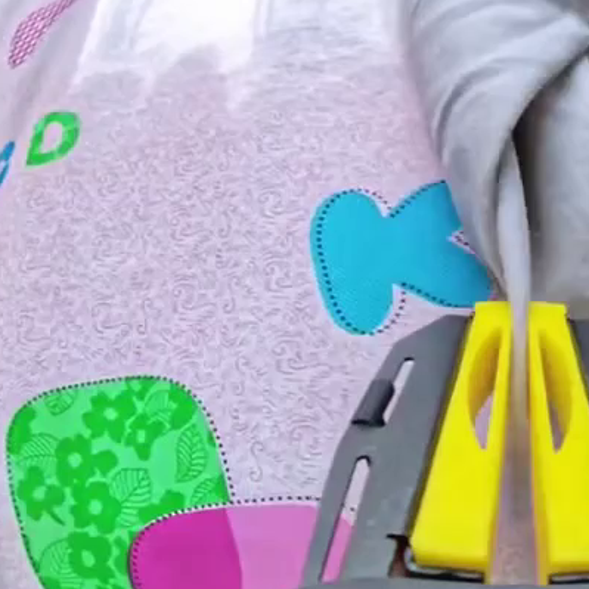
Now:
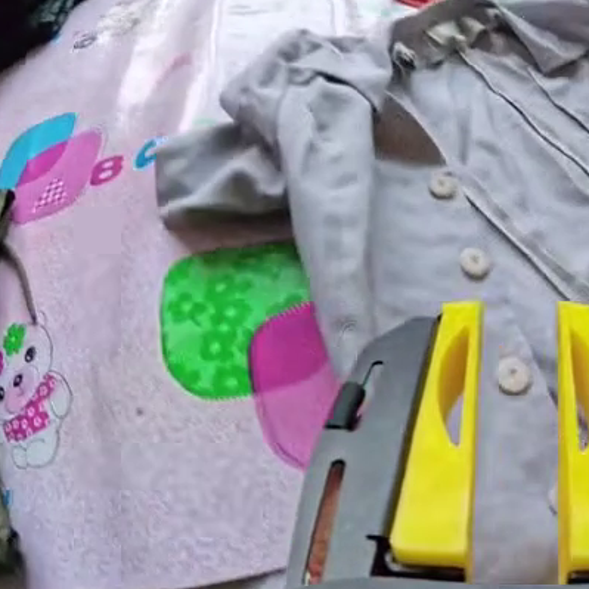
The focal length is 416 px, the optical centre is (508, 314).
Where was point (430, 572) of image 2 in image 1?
on the gripper
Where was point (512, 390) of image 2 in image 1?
out of view
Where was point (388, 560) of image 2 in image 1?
on the gripper
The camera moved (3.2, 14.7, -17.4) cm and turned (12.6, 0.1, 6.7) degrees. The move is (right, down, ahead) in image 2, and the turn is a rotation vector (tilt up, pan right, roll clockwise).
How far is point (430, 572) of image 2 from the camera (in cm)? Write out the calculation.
In image 1: it moves with the camera, so can't triangulate
Estimated depth ≈ 6.2 cm
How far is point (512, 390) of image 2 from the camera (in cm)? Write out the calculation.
In image 1: out of view, so can't triangulate
Estimated depth ≈ 29.9 cm
